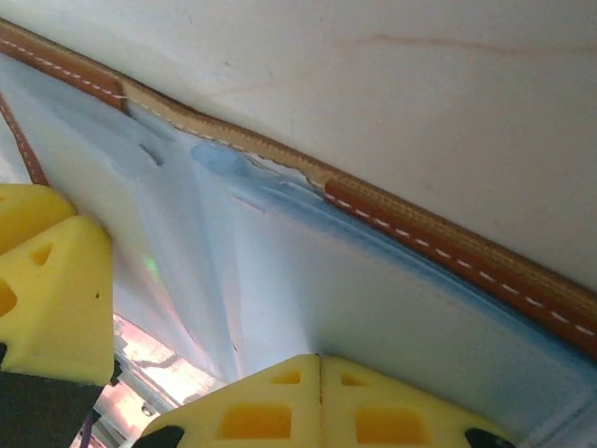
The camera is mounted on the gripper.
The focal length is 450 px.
What's the depth to the pale blue inner page at <411, 295>? 64 mm
What's the depth to the point at <381, 257>? 63 mm
What's the depth to the point at <382, 352>? 78 mm
What's the depth to the point at <78, 223>? 112 mm
What's the depth to the point at <438, 388>? 75 mm
What's the depth to the point at <102, 349>? 113 mm
What's the distance to the point at <444, 399> from the camera position? 75 mm
Please tell me the depth of the point at <320, 169> as seen from the camera. 64 mm
